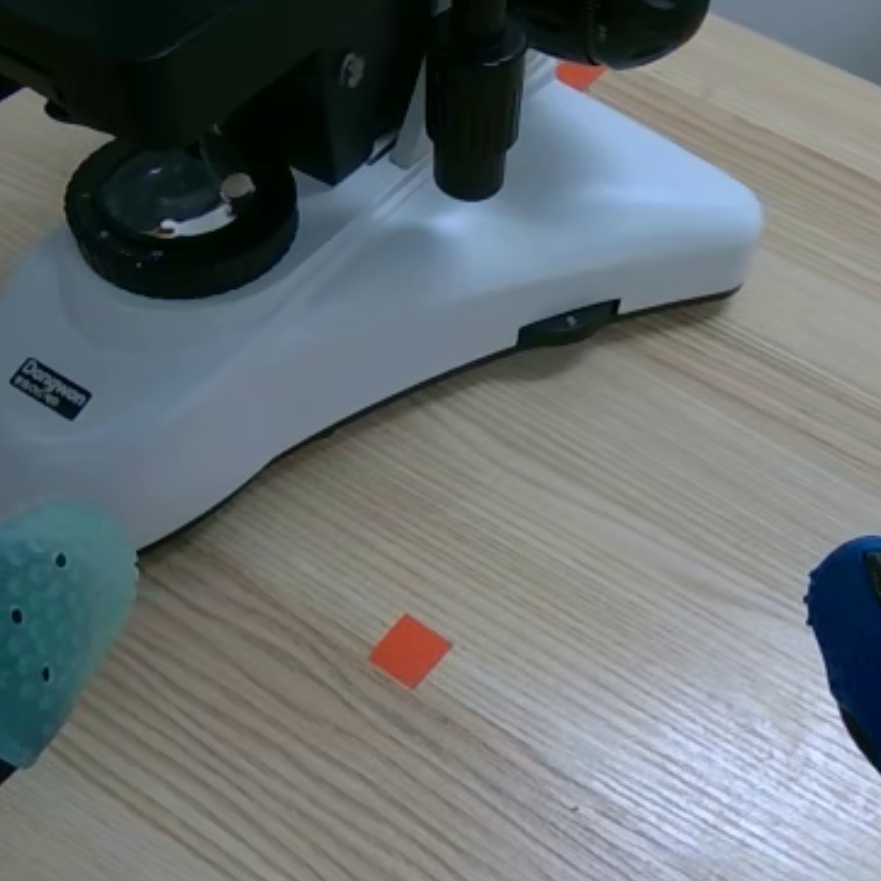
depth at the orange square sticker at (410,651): 12 in
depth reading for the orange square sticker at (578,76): 18 in
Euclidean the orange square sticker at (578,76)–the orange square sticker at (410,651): 12 in
